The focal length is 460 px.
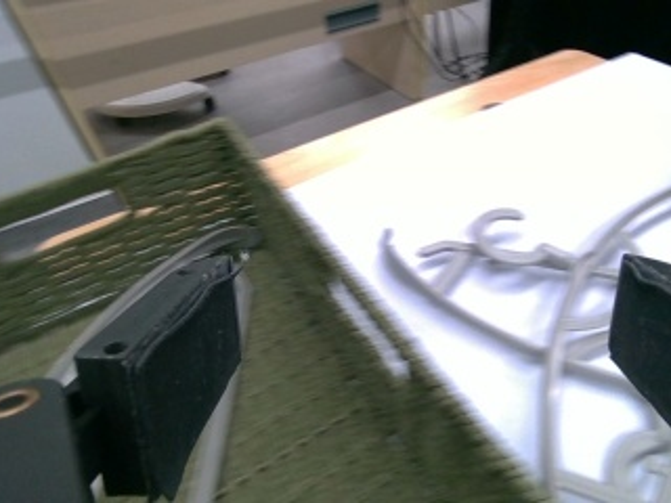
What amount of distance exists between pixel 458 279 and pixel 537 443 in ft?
0.45

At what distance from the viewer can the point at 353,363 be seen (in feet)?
0.93

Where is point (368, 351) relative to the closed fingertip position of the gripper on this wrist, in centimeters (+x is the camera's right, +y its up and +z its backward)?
(-0.3, -4.5, -12.8)

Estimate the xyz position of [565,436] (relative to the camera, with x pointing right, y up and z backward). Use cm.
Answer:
(13.9, -11.2, -26.1)

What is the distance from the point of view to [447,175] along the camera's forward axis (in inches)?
17.89

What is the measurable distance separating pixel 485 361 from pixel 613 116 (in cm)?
38.5

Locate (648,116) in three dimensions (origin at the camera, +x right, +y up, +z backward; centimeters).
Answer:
(36.9, 16.0, -50.0)

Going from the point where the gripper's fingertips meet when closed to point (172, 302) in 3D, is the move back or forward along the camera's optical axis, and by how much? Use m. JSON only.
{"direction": "back", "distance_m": 0.033}

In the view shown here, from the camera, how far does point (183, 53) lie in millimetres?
1317

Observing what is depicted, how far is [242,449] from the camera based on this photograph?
276 millimetres

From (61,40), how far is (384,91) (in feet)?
3.64

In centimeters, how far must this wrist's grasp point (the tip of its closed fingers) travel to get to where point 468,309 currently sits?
24.0

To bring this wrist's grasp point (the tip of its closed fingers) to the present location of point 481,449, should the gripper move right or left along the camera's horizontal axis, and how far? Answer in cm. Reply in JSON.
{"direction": "right", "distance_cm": 3.0}

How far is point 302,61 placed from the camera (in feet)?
6.94

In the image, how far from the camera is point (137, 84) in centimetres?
130.0

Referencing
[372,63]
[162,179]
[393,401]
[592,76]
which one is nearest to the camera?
[393,401]

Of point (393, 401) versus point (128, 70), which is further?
point (128, 70)

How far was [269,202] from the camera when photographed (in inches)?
11.79

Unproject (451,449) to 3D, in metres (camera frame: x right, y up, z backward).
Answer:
(0.047, -0.080, -0.180)

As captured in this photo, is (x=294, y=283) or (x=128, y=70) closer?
(x=294, y=283)

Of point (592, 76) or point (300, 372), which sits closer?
point (300, 372)

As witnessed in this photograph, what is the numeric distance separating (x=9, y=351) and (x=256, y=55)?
4.162ft

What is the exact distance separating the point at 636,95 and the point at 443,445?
555mm

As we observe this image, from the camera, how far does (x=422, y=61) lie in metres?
1.71

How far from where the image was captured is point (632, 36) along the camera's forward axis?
3.515ft

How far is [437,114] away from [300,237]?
1.279 ft

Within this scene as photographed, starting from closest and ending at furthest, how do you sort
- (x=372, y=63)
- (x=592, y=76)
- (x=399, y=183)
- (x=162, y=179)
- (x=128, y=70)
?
1. (x=162, y=179)
2. (x=399, y=183)
3. (x=592, y=76)
4. (x=128, y=70)
5. (x=372, y=63)
